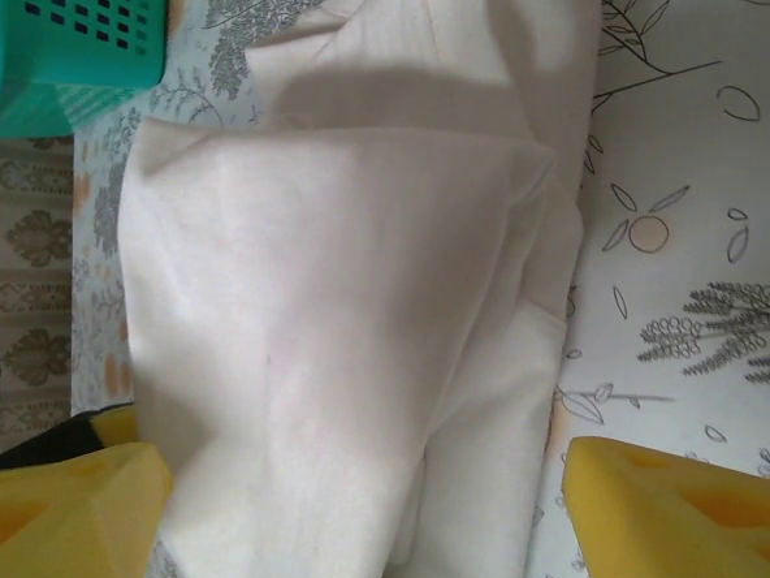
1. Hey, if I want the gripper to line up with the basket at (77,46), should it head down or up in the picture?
up
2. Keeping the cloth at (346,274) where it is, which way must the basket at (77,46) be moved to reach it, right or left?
right
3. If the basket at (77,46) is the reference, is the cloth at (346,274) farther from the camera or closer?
closer
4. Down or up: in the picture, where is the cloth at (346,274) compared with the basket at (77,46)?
down
